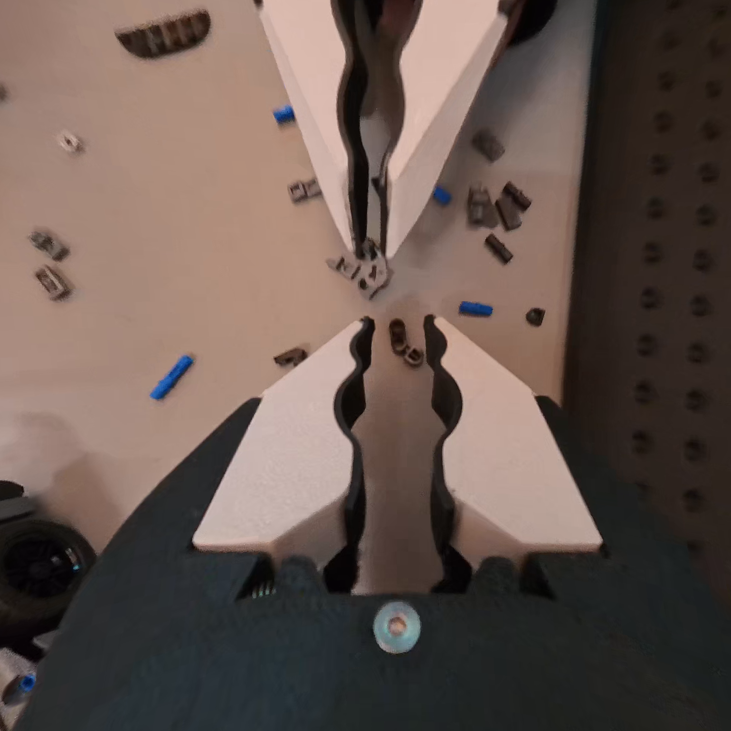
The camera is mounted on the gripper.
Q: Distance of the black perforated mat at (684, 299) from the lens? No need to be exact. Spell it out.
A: Sixteen centimetres.
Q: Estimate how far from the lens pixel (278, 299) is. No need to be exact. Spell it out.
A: Nineteen centimetres.
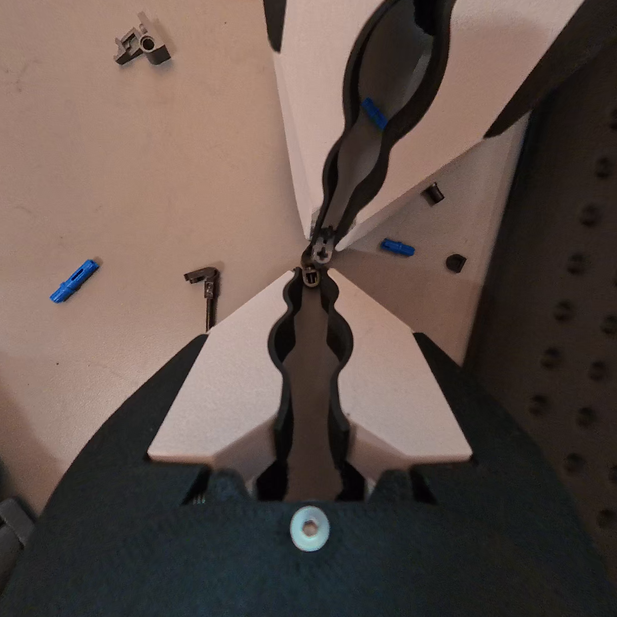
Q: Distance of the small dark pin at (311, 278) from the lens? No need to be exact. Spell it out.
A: Fifteen centimetres.
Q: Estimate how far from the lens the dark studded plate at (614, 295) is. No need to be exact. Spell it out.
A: Fourteen centimetres.
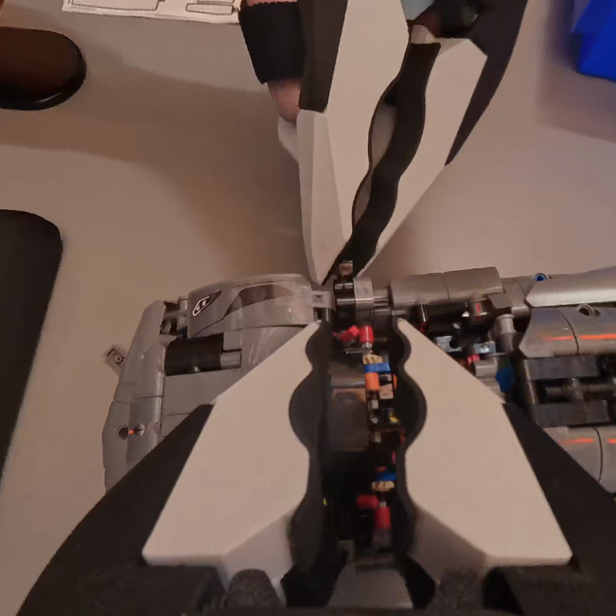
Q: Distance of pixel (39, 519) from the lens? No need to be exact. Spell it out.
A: Nineteen centimetres.
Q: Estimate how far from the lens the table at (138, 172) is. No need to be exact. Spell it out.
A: Twenty-seven centimetres.
